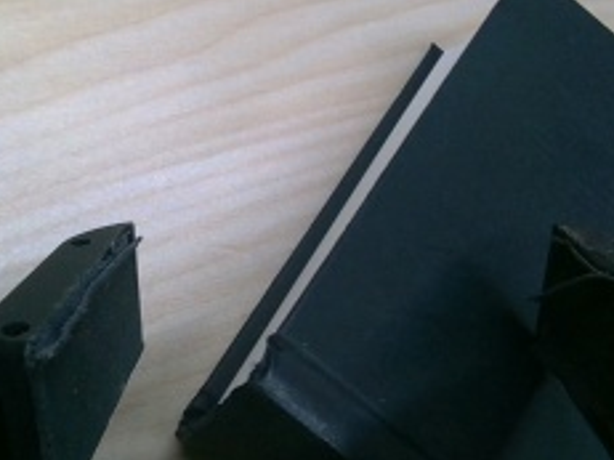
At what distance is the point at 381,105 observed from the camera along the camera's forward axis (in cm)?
17.3

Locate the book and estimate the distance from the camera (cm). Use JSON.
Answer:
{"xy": [580, 166], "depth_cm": 12.1}

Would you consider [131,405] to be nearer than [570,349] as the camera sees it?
No

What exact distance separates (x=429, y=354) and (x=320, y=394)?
0.062ft

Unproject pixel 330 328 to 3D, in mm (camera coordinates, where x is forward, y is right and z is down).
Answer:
(90, 4, 15)

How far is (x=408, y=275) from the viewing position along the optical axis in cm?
9.8

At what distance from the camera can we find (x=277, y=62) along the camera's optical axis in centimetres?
16.4

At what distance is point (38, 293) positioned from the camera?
0.069m

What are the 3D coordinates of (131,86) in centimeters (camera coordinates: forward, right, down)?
(14.1, -4.3, -3.5)

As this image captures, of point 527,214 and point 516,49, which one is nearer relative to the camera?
point 527,214

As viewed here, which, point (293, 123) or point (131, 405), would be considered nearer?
point (131, 405)

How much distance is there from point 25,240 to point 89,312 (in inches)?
2.10

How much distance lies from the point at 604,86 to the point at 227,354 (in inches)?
4.37

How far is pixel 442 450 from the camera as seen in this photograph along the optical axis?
0.085m

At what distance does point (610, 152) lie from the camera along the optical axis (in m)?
0.129

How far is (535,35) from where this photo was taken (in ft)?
0.458

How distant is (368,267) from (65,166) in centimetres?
7.3

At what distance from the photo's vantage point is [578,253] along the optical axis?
3.39 inches
